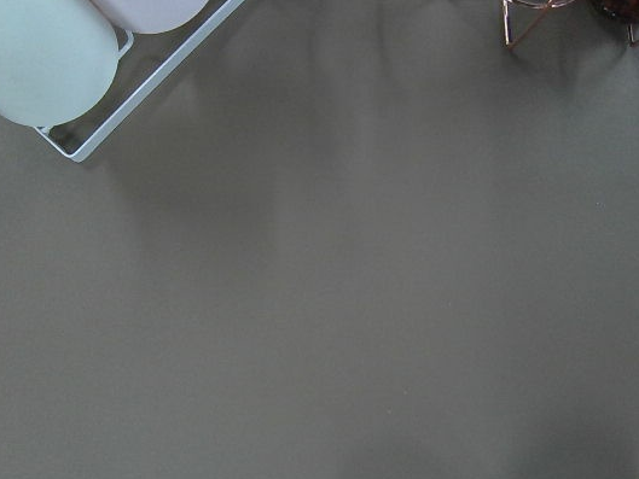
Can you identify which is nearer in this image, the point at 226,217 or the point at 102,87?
the point at 102,87

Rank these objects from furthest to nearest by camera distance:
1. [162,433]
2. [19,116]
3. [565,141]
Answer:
[565,141]
[162,433]
[19,116]

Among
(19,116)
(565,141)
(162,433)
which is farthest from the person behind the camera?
(565,141)

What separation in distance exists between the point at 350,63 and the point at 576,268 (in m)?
0.21

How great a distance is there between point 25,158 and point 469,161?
0.30 meters

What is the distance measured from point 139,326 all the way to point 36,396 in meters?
0.08

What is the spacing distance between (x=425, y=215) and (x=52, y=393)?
0.27 metres

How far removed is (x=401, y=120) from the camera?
38.6 centimetres

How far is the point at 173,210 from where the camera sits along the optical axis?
376 millimetres

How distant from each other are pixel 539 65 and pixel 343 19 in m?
0.14

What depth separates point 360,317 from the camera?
37.2 centimetres

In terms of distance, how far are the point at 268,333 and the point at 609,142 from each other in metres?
0.27

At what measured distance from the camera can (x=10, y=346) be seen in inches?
14.34

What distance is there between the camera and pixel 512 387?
37.0 cm

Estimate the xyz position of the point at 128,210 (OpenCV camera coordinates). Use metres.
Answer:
(-0.126, -0.019, 0.375)

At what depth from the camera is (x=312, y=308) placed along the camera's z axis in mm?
372

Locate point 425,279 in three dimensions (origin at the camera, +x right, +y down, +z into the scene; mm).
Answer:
(72, 27, 376)

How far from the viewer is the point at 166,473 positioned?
359 millimetres

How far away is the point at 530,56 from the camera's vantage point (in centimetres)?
39.3

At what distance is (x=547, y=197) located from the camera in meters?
0.38

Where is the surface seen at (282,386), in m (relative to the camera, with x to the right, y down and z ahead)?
(-0.025, 0.097, 0.367)

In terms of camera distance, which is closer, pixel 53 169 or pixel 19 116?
pixel 19 116
